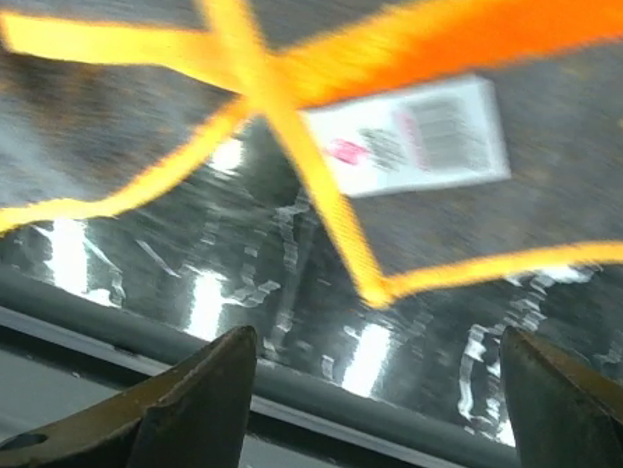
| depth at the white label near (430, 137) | 14.1 cm |
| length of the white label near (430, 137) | 4.6 cm |
